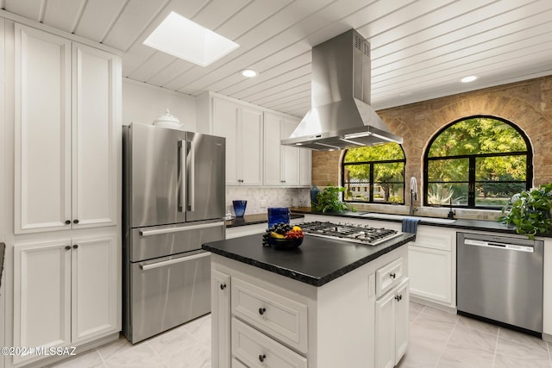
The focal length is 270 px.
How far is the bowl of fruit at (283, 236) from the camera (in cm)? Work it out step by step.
Edges: (263, 234), (303, 240)
True size ≈ 24.8 cm
Size in the image = √((303 − 263)² + (240 − 234)²) = 40 px
Depth = focal length × true size / size in the image = 270 × 24.8 / 40 = 167.4 cm
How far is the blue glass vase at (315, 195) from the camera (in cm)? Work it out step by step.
Edges: (317, 186), (311, 205)
True size ≈ 31.9 cm
Size in the image = √((317 − 311)² + (205 − 186)²) = 20 px
Depth = focal length × true size / size in the image = 270 × 31.9 / 20 = 430.6 cm
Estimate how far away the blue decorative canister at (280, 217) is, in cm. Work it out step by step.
Edges: (267, 217), (290, 217)
True size ≈ 17.3 cm
Size in the image = 290 − 267 = 23 px
Depth = focal length × true size / size in the image = 270 × 17.3 / 23 = 203.1 cm
